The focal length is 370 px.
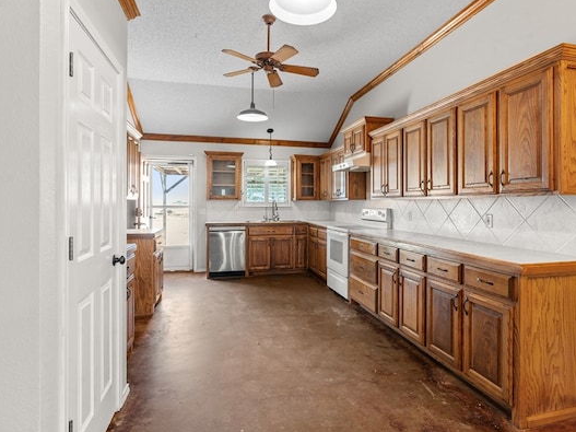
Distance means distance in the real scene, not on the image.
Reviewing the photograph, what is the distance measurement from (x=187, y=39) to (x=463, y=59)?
2823mm

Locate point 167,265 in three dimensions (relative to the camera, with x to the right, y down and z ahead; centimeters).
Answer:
(-221, 91, 696)

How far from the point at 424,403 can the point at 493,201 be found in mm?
1686

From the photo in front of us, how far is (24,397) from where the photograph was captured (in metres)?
1.30

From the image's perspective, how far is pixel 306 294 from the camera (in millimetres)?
5109

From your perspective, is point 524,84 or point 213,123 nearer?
point 524,84

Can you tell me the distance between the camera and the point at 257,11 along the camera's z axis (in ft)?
11.0

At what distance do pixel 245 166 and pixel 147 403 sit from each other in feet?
16.9

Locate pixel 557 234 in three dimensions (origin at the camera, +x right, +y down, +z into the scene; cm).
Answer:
(182, 13, 236)

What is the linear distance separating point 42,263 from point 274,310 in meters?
3.32

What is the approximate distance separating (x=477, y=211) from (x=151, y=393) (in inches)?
116

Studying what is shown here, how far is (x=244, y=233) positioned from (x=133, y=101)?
8.84 ft

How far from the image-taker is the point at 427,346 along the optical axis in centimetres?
290

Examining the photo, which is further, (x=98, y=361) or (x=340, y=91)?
(x=340, y=91)

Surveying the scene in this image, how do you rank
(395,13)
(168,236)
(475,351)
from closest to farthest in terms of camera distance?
(475,351)
(395,13)
(168,236)

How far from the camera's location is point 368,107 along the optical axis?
544cm

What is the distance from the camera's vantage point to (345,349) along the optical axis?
3.19 meters

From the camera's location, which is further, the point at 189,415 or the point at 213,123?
the point at 213,123

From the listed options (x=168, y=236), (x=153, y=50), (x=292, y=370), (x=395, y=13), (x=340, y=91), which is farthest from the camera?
(x=168, y=236)

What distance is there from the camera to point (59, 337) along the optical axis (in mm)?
1443

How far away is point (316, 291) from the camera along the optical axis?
5.28 m

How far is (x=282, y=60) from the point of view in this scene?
11.2 ft

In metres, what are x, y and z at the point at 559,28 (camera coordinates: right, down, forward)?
(1.83, -1.26, 2.36)
